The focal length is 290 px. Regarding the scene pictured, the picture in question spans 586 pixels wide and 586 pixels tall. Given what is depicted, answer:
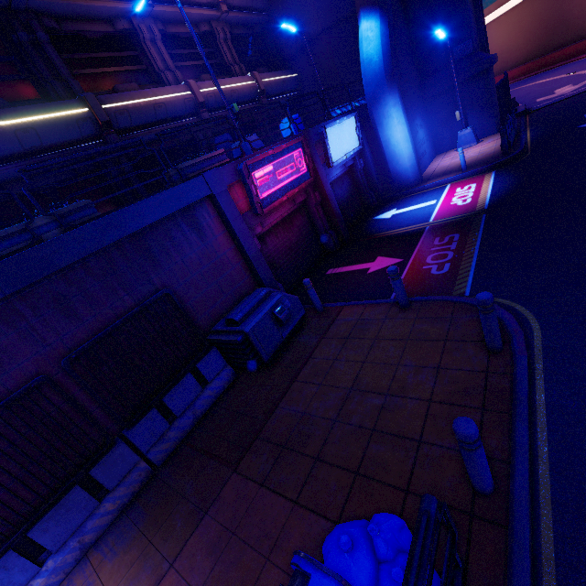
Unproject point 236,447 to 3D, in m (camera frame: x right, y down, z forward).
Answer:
(-1.06, 2.90, 5.50)

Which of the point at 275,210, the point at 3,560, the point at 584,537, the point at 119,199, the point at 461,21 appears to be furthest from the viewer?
the point at 461,21

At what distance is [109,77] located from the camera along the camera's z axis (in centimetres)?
1227

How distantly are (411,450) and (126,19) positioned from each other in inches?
734

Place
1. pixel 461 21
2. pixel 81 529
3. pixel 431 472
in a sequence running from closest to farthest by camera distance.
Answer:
pixel 431 472
pixel 81 529
pixel 461 21

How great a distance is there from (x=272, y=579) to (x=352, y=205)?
1491 centimetres

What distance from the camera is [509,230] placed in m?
8.12

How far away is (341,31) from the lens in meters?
18.1

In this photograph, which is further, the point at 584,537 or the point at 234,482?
the point at 234,482

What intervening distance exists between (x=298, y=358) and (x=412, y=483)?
12.2ft

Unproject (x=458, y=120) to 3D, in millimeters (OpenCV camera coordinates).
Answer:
(9765, -10198, 17312)

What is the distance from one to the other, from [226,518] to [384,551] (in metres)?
2.59

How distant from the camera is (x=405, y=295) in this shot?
6.70 m

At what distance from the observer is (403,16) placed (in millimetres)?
16625

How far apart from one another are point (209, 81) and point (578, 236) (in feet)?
53.3

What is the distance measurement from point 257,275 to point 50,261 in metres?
4.95

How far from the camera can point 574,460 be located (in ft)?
11.0

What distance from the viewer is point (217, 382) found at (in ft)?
23.4

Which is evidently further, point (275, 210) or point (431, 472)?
point (275, 210)

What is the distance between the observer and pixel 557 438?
11.8 ft

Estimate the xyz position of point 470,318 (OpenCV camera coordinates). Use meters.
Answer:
(3.44, 0.49, 5.68)

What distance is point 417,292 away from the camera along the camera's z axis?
24.7ft

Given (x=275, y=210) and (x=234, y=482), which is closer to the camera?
(x=234, y=482)
